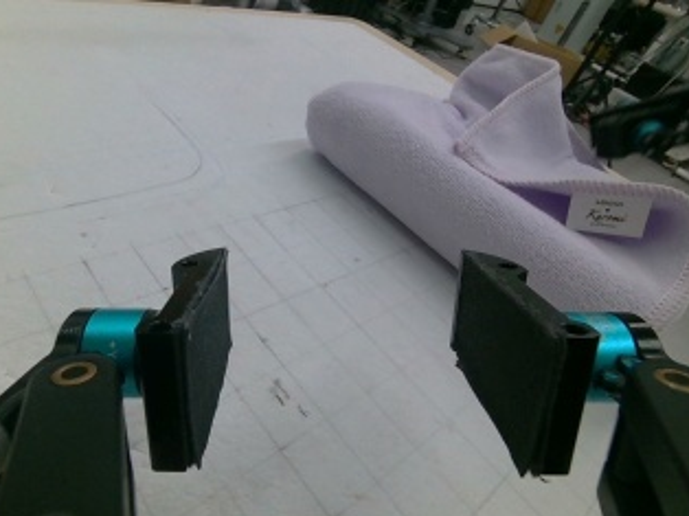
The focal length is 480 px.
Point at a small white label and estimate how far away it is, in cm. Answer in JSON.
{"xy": [604, 214], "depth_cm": 20.6}
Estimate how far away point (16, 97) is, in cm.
23.9
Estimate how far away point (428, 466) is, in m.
0.152
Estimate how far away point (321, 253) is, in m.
0.215
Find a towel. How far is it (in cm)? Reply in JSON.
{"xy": [475, 163], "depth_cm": 23.1}
